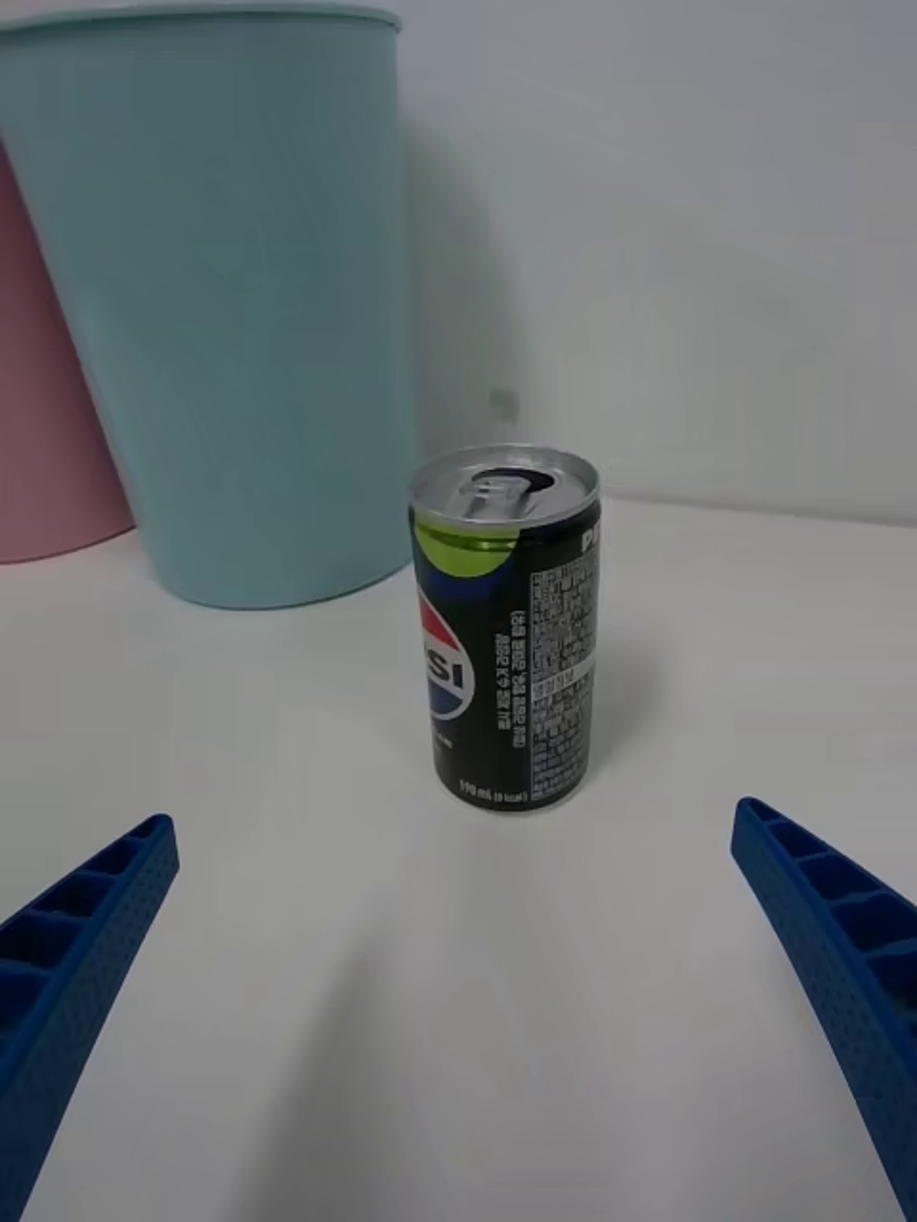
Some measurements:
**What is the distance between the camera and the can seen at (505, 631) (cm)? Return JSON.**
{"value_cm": 19.8}

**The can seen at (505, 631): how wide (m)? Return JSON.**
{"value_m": 0.050}

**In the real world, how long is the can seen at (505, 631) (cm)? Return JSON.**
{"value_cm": 11.1}

